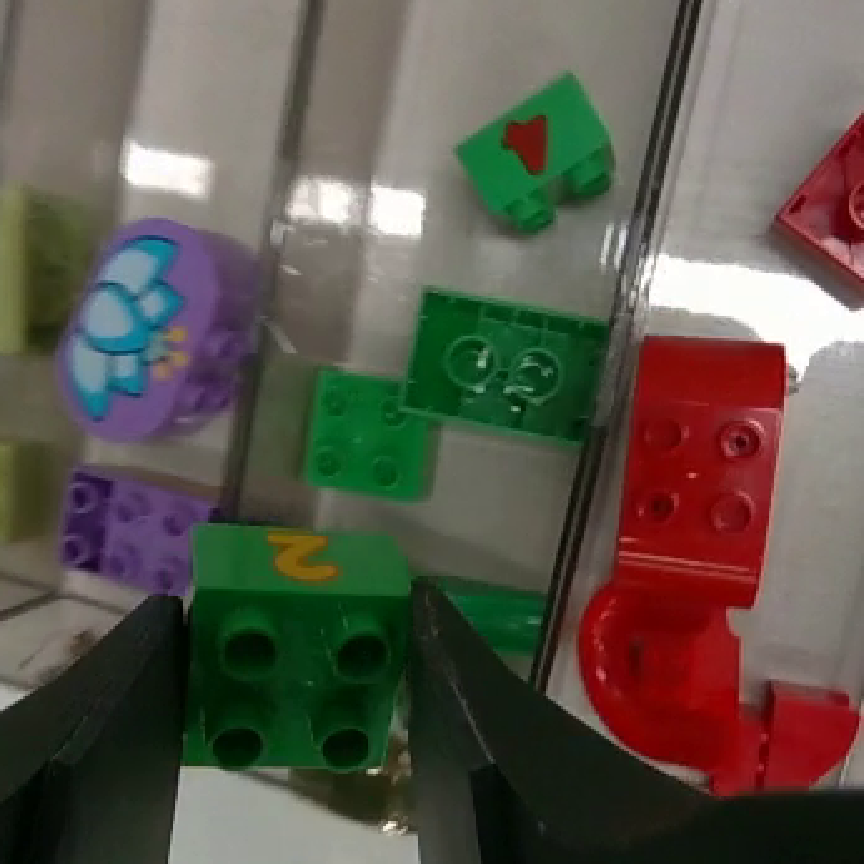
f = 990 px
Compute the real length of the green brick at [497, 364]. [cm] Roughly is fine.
5
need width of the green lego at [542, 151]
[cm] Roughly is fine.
3
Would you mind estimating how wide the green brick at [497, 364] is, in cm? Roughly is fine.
3
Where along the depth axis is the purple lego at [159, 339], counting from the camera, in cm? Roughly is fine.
27
